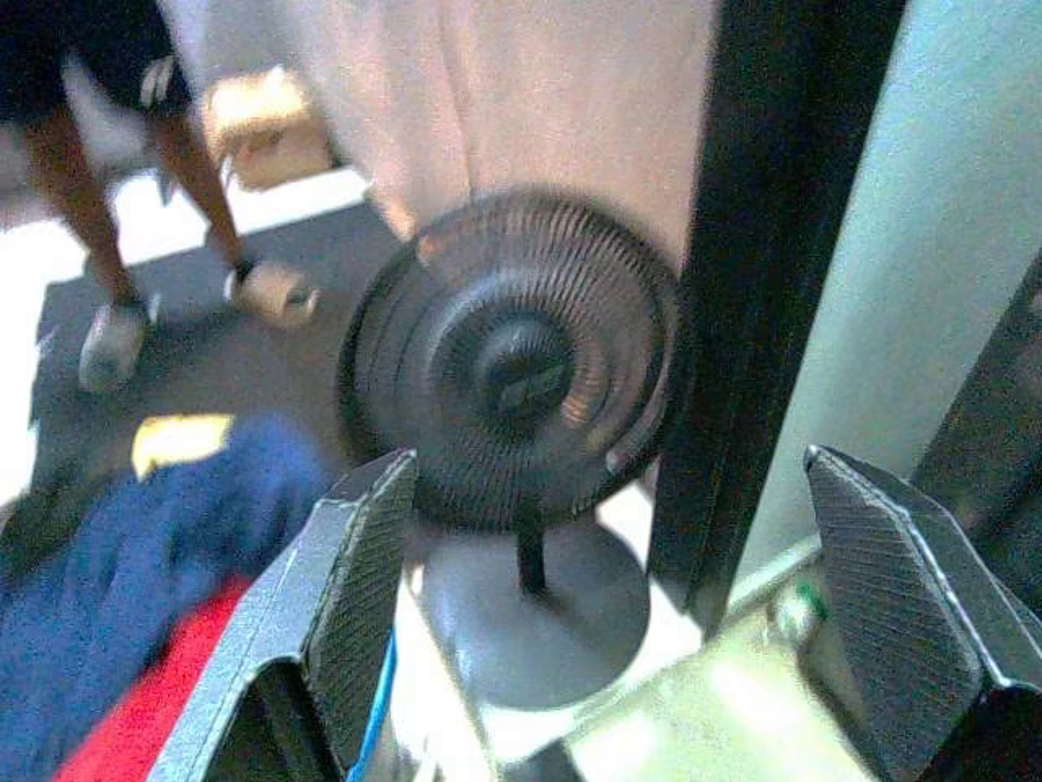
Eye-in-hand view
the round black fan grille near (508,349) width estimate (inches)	11.2
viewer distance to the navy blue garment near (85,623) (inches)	14.1
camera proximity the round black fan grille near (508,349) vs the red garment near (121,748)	red garment
